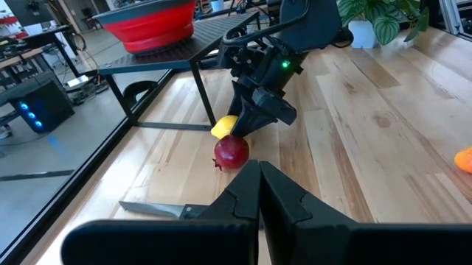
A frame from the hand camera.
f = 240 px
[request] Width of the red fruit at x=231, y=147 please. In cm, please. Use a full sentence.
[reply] Edge to edge, the red fruit at x=231, y=147 spans 4.7 centimeters.
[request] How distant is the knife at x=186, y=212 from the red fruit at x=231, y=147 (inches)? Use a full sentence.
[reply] Taking depth into account, the red fruit at x=231, y=147 and the knife at x=186, y=212 are 3.9 inches apart.
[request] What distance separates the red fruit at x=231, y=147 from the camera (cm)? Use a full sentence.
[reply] The red fruit at x=231, y=147 sits 31.9 centimeters from the camera.
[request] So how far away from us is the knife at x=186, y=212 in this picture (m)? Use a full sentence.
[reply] The knife at x=186, y=212 sits 0.284 meters from the camera.
